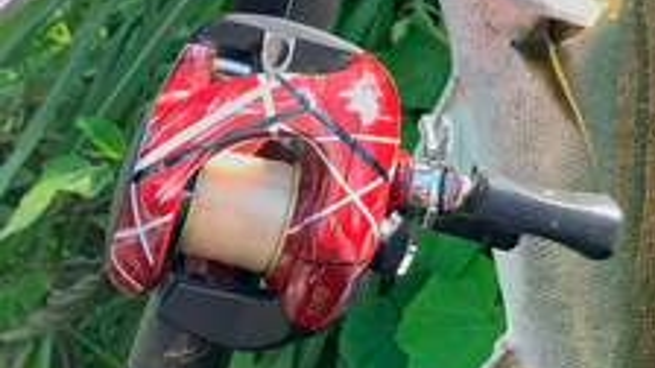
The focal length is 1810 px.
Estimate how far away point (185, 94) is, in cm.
47.1
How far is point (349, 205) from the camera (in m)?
0.47
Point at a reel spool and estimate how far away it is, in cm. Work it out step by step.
Location: (241, 211)
Endpoints: (203, 261), (276, 162)
Span in the image = sqrt((276 - 203)^2 + (261 - 162)^2) = 123 px
Physical span ≈ 3.2 cm
Depth = focal length * physical span / span in the image = 1810 * 3.2 / 123 = 47.1 cm
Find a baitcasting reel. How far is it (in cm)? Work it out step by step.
Location: (296, 185)
Endpoints: (121, 179), (618, 208)
Span in the image = sqrt((618 - 121)^2 + (208 - 179)^2) = 498 px
Physical span ≈ 13.0 cm
Depth = focal length * physical span / span in the image = 1810 * 13.0 / 498 = 47.2 cm
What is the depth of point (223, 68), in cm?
47.9
